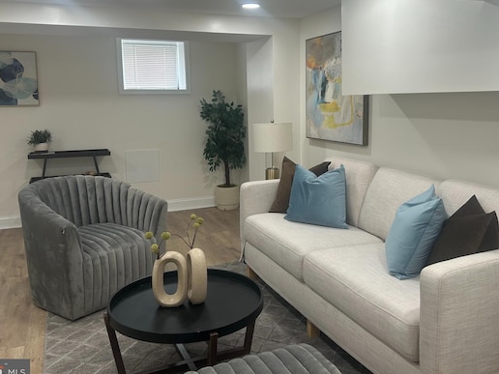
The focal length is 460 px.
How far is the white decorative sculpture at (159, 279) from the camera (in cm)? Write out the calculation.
Edge pixels: (169, 251), (169, 307)
Actual size ≈ 27.5 cm
Size in pixels = 307 − 251 = 56 px
Distance from the camera = focal length × actual size / size in pixels = 460 × 27.5 / 56 = 225.9 cm
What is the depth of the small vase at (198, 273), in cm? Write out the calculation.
Edge pixels: (196, 247), (197, 304)
Actual size ≈ 27.6 cm
Size in pixels = √((197 − 196)² + (304 − 247)²) = 57 px
Distance from the camera = focal length × actual size / size in pixels = 460 × 27.6 / 57 = 222.7 cm
